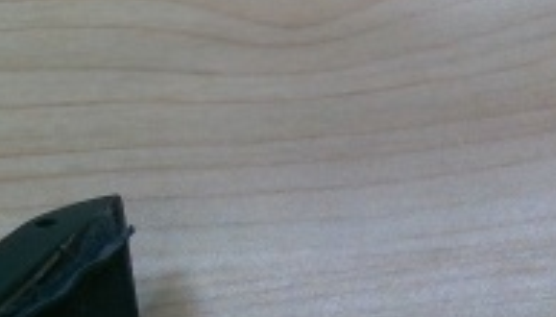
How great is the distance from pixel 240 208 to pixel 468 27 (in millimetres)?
56

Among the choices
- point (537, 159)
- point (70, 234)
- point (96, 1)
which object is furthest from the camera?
point (96, 1)

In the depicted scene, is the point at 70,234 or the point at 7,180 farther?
the point at 7,180

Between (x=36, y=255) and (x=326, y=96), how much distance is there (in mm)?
60

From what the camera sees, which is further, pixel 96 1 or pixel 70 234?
pixel 96 1

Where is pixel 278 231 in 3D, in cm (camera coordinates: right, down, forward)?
(0.0, 1.2, 10.4)

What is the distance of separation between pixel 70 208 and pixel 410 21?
7.2 cm

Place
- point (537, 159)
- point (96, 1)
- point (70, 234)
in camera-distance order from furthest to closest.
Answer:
1. point (96, 1)
2. point (537, 159)
3. point (70, 234)

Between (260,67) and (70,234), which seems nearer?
(70,234)

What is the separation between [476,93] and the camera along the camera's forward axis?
0.11 metres

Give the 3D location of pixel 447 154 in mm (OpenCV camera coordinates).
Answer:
(30, -1, 106)

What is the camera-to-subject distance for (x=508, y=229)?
98 millimetres

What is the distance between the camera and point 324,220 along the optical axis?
0.10 m

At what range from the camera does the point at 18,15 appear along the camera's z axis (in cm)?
13.5

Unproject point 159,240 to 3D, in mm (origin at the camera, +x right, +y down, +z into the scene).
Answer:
(-19, 14, 107)

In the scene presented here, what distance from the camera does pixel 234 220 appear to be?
10.6cm

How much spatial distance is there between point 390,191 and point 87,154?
0.05 meters

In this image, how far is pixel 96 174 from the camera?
0.12 metres

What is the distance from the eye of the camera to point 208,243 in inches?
4.14

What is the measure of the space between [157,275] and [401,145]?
0.152 feet

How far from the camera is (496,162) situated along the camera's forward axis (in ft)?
0.34

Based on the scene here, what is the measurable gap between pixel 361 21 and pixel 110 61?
0.05m

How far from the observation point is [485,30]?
4.63 inches
